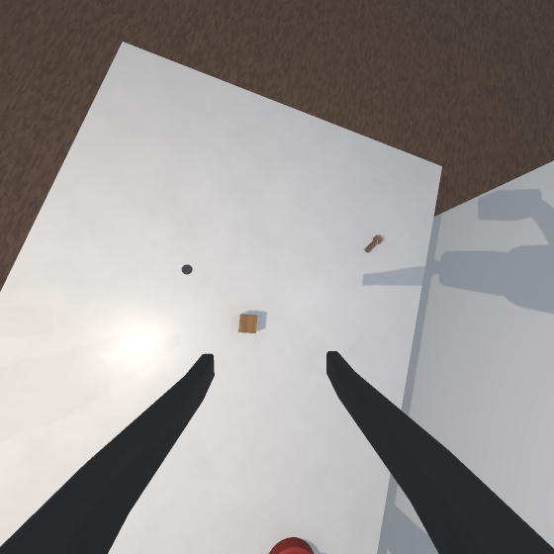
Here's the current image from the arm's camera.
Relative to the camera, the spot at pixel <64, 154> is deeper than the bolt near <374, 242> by 0.719 m.
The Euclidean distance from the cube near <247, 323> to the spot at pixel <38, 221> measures 0.409 m.
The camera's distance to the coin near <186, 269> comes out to 0.427 m.
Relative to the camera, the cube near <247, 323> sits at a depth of 0.404 m.
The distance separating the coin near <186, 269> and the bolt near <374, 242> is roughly 0.381 m.
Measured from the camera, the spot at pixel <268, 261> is 0.456 m away.
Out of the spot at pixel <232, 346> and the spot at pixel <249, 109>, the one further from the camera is the spot at pixel <249, 109>.
